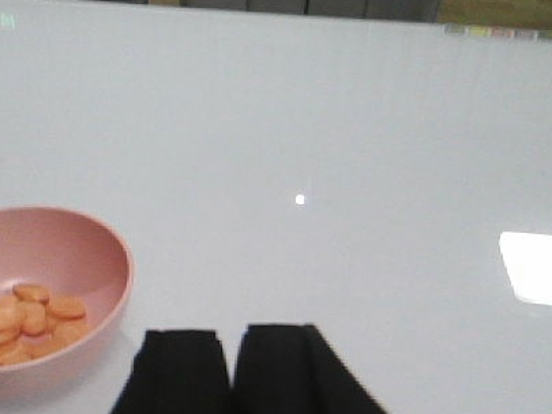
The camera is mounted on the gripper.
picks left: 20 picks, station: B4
Q: How far is the pink bowl at (7, 298) from the surface at (141, 22)? (in millimeters)
A: 507 millimetres.
Q: Which is at less depth: the surface at (449, 249) or the surface at (141, 22)?
A: The surface at (449, 249).
Q: Which is farther away in this picture, the pink bowl at (7, 298) or the surface at (183, 253)?
A: The surface at (183, 253).
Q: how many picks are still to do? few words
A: 20 picks left
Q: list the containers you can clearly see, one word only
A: bowl
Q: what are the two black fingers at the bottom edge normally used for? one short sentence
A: They're used to grip and pick up objects.
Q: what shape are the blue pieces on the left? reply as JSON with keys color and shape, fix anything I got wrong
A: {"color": "orange", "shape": "rounded"}
Q: Kindly provide the distance between the surface at (181, 124) and the surface at (383, 392). (in millimeters)
A: 331 millimetres.
